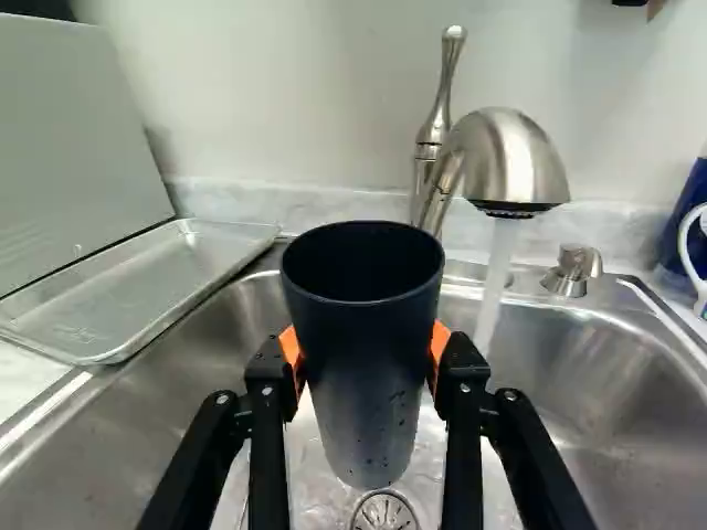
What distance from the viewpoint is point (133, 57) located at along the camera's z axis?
439 mm

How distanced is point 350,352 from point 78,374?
308mm

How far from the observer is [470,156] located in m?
0.16

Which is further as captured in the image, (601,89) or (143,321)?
(601,89)

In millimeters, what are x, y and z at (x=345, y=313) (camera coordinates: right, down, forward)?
(-7, 13, 96)

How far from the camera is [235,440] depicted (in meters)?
0.12

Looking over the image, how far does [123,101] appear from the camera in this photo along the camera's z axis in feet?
1.30

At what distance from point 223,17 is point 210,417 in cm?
54.0

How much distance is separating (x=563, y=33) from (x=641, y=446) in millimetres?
477

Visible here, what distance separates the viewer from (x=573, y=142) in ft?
1.18

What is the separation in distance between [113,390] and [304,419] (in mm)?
253

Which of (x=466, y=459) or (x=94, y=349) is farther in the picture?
(x=94, y=349)

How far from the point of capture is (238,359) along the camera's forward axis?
0.39 metres

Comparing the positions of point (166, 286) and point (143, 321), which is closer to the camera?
point (143, 321)

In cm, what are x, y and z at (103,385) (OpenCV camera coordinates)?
(-24.1, 10.0, 23.8)

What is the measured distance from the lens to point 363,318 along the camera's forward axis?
96 millimetres

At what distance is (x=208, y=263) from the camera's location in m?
0.42
